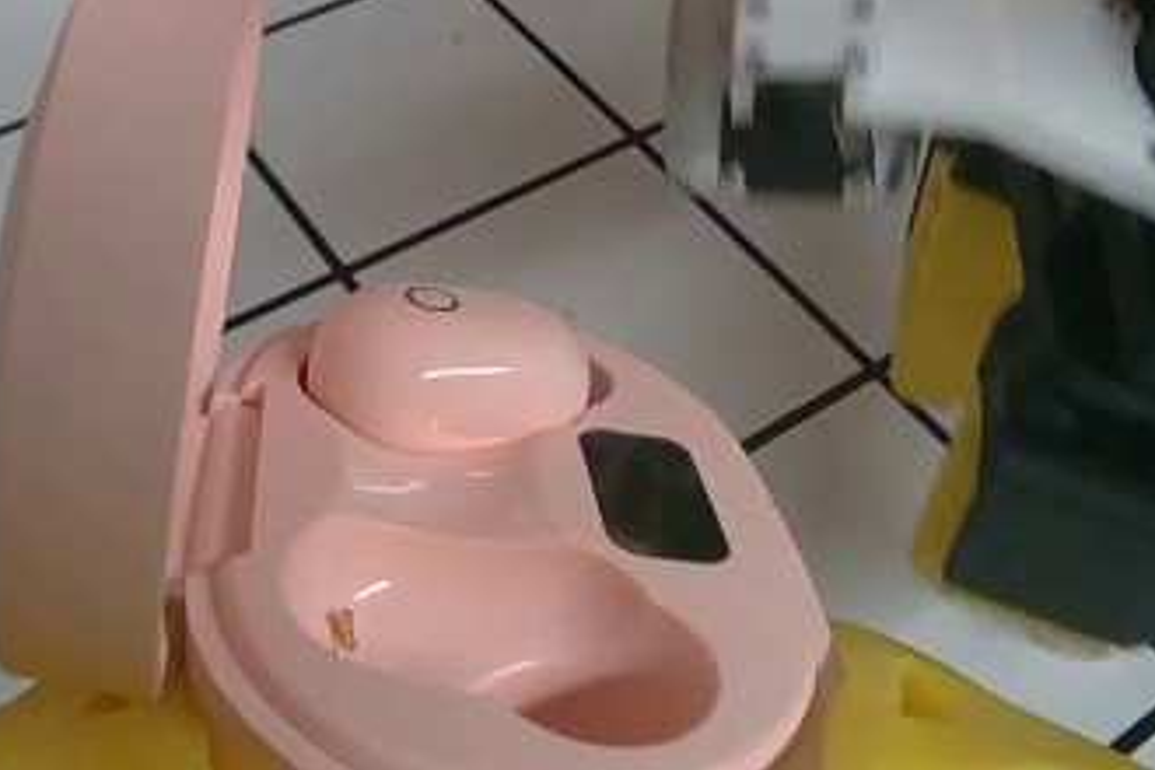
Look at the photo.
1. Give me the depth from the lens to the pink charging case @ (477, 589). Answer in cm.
8.5cm
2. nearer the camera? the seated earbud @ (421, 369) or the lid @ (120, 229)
the lid
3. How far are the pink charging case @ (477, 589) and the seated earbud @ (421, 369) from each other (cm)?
1.7cm
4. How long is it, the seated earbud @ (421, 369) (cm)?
2.1cm
